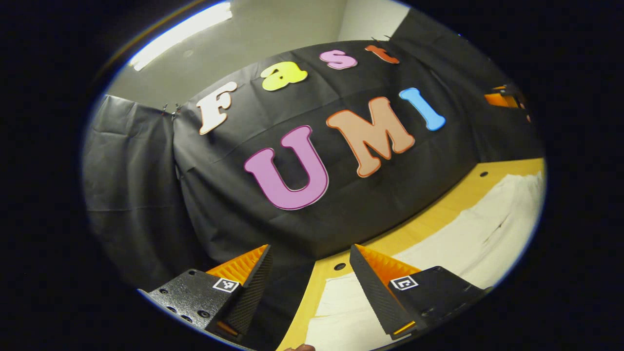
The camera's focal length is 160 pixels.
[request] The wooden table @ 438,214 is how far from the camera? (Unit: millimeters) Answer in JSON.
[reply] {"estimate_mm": 490}
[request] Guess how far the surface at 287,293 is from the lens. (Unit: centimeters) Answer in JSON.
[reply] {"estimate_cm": 61.2}
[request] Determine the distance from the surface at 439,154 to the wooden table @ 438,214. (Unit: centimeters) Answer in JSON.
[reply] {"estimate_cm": 32.0}
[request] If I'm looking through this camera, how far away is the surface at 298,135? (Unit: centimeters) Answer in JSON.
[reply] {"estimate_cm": 61.8}
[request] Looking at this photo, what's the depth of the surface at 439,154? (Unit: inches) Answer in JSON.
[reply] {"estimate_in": 21.6}
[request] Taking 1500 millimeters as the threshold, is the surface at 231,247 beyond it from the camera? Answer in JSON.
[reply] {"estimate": false}
